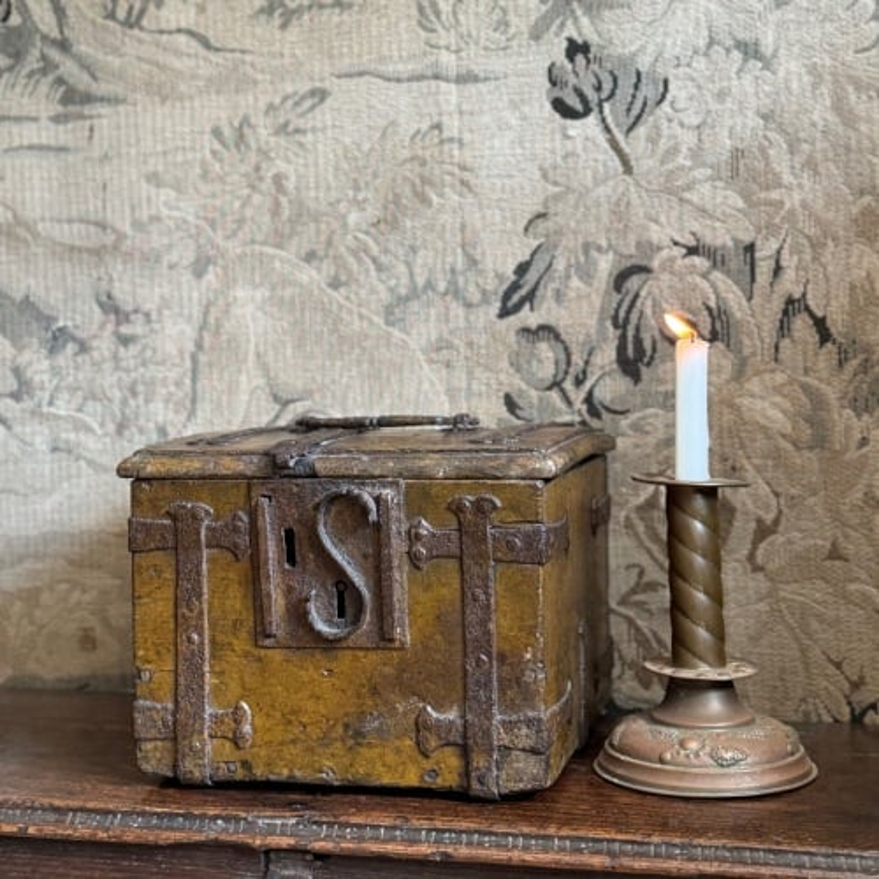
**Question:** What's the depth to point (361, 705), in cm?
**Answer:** That's 161.7cm.

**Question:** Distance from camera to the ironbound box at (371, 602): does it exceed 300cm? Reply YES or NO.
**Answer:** NO.

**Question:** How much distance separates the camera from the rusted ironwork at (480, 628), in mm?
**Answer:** It's 1596mm away.

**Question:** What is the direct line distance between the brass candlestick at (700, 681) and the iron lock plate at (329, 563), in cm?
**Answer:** Roughly 27.8cm.

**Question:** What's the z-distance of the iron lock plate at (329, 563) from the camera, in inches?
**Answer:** Maybe 63.6in.

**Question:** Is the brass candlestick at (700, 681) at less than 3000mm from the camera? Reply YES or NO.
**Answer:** YES.

